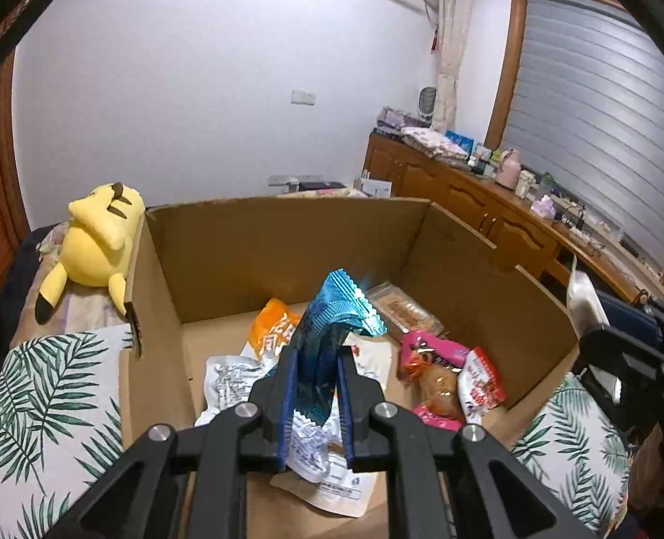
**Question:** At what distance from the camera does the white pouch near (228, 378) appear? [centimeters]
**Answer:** Roughly 18.6 cm from the viewpoint.

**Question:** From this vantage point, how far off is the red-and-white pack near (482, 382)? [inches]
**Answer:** Around 9.4 in.

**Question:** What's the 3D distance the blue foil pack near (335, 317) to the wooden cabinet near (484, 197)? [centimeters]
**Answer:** I get 151.1 cm.

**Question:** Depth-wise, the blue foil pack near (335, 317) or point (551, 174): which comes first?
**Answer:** I'd say the blue foil pack near (335, 317).

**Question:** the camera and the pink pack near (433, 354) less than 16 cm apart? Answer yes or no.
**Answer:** No

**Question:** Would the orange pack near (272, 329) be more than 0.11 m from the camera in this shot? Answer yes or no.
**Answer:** Yes

